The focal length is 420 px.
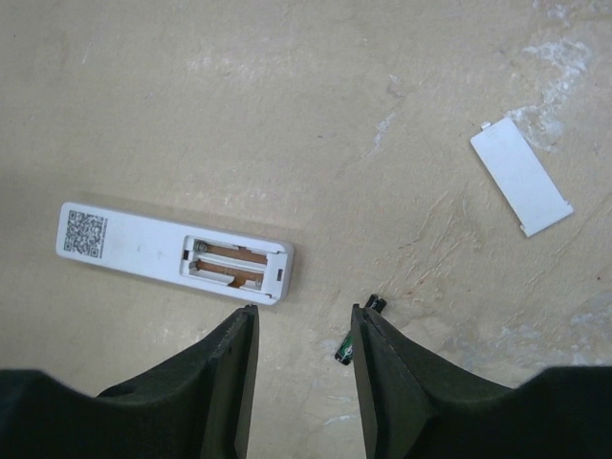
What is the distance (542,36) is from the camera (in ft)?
0.719

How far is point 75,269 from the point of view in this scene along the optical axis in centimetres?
28.2

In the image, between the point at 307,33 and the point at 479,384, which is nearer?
the point at 479,384

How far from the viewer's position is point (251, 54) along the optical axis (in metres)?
0.254

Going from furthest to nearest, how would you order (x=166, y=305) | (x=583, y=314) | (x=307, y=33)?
(x=166, y=305), (x=307, y=33), (x=583, y=314)

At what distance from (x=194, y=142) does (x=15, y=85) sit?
0.144 metres

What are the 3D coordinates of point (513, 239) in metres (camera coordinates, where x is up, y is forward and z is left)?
(-0.005, 0.222, -0.112)

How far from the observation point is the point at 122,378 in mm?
275

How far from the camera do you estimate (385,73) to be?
0.777ft

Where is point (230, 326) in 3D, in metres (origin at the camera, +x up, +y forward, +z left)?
(-0.028, 0.118, 0.021)

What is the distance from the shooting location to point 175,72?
0.870ft

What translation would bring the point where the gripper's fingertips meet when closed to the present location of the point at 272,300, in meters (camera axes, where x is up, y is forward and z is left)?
(-0.011, 0.082, 0.019)

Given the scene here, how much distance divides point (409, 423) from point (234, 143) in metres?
0.211

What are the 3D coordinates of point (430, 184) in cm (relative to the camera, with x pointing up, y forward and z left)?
(2.5, 23.2, -7.0)

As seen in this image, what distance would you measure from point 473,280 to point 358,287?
0.064 metres

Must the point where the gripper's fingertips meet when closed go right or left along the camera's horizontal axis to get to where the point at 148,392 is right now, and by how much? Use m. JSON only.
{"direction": "left", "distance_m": 0.027}

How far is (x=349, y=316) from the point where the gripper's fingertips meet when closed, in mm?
100

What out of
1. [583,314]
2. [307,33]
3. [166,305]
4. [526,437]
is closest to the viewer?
[526,437]

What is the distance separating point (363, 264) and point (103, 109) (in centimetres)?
19.8

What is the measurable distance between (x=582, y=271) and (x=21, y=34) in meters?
0.386

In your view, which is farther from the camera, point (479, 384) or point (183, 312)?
point (183, 312)

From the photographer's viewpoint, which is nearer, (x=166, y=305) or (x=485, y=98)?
(x=485, y=98)

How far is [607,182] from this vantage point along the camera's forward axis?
0.696 ft

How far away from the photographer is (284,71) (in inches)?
9.83

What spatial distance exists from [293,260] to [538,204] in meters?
0.138

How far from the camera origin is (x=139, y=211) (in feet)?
0.889

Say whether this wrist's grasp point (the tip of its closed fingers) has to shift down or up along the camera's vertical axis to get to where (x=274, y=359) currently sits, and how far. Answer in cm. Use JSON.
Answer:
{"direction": "down", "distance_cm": 5.1}
